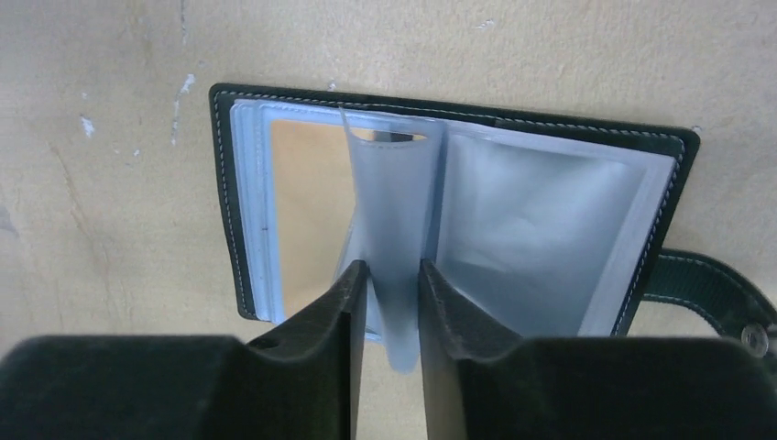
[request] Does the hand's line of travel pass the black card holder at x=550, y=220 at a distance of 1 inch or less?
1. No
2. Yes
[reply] 1
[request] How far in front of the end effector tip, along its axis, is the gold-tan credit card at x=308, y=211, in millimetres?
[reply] 22 millimetres
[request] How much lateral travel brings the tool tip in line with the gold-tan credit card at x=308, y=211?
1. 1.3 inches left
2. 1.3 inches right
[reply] 1
